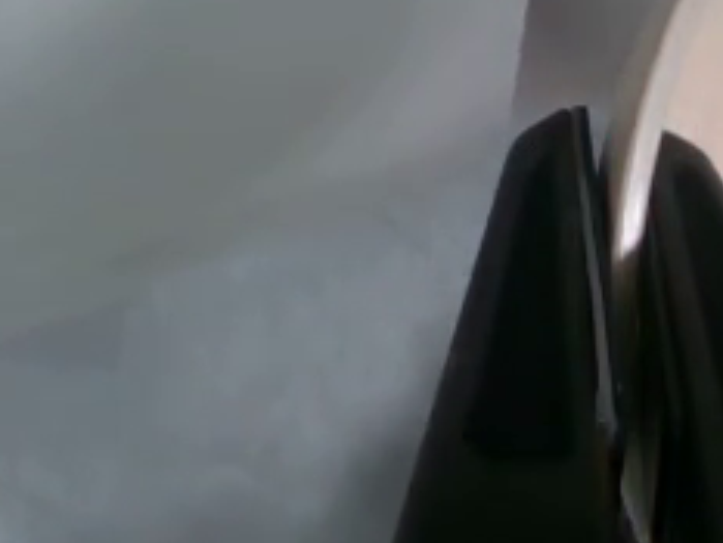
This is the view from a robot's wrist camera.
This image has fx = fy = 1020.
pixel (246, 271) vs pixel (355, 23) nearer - pixel (355, 23)
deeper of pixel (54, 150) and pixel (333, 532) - pixel (333, 532)
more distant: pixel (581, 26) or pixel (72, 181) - pixel (581, 26)
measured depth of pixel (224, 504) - 800 mm
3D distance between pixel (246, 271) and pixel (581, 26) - 316 mm
